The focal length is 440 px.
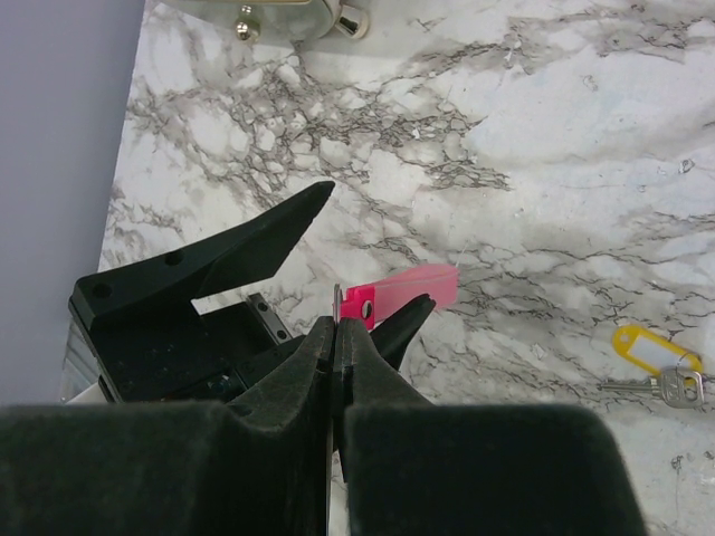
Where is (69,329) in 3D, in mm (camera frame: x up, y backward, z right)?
(-97, -705, -470)

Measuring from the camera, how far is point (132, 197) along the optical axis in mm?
600

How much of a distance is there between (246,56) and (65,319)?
51.5 centimetres

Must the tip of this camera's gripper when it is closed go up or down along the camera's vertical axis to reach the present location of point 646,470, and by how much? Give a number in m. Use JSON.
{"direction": "down", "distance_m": 0.106}

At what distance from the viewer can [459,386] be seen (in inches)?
13.31

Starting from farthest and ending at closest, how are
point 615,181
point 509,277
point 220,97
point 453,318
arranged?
point 220,97 > point 453,318 > point 509,277 > point 615,181

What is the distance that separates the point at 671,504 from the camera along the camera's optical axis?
0.263 m

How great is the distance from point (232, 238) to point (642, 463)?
28.0cm

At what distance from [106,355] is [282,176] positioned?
290 millimetres

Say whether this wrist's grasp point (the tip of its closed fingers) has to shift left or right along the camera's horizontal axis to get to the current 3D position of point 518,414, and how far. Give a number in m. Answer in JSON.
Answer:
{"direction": "right", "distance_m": 0.019}

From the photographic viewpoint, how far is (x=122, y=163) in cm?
61.5

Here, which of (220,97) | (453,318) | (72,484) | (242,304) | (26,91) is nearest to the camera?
(72,484)

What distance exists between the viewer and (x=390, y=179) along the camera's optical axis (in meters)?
0.371

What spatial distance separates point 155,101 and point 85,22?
0.141 meters

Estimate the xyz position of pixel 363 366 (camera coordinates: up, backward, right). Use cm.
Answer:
(-2.1, -9.7, 0.1)

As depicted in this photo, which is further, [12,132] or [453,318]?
[12,132]

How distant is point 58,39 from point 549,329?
0.664 meters

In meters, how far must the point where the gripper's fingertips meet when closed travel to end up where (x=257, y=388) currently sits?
0.064

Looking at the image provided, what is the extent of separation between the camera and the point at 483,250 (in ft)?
1.072

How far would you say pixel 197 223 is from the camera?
519mm

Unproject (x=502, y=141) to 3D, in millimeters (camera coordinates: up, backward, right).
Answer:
(93, -318, 103)

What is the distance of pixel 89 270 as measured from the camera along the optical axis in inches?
27.29

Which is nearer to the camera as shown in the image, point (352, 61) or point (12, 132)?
point (352, 61)

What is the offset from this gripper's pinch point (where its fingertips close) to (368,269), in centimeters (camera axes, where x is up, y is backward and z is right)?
(1.9, -23.5, 1.4)

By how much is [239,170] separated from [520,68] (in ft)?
0.976

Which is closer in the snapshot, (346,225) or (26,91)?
(346,225)

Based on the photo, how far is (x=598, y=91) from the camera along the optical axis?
0.283 meters
